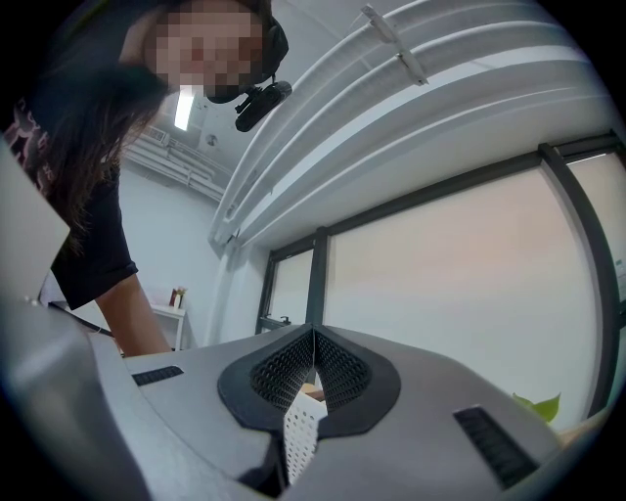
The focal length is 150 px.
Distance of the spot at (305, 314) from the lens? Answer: approximately 1145 mm
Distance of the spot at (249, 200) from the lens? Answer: approximately 1256 mm
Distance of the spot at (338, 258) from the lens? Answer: approximately 1099 mm
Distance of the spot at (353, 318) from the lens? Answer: approximately 859 mm
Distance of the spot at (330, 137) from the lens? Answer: approximately 697 mm
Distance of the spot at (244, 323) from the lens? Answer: approximately 1489 mm
